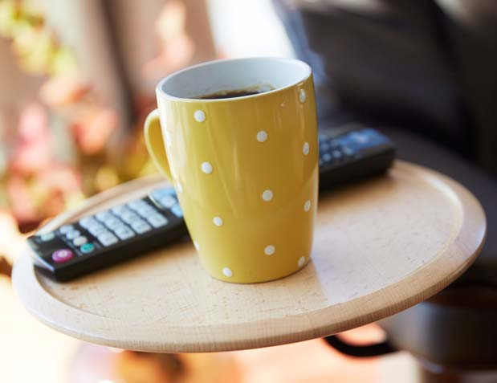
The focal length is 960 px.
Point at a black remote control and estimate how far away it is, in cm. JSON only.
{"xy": [169, 214], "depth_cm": 59.2}
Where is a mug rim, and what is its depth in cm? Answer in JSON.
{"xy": [236, 59], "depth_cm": 54.6}
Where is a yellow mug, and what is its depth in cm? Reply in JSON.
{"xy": [241, 164], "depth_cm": 49.9}
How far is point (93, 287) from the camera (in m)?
0.549
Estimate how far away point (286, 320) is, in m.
0.492
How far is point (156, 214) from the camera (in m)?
0.594
